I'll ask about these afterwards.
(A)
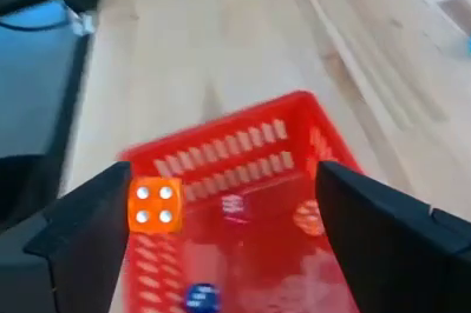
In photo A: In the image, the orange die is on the left.
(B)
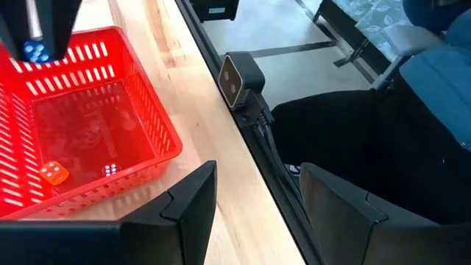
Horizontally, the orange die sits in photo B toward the left.
